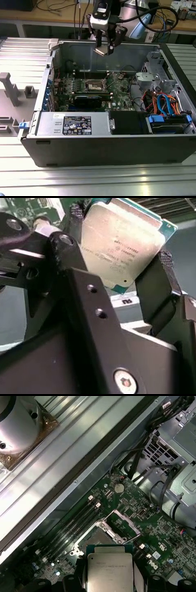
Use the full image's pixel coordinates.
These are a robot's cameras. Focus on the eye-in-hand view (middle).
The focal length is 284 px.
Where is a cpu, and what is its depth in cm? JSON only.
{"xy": [122, 242], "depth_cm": 14.5}
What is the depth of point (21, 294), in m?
0.313
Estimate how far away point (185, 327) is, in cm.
10.3
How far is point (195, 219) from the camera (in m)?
0.332
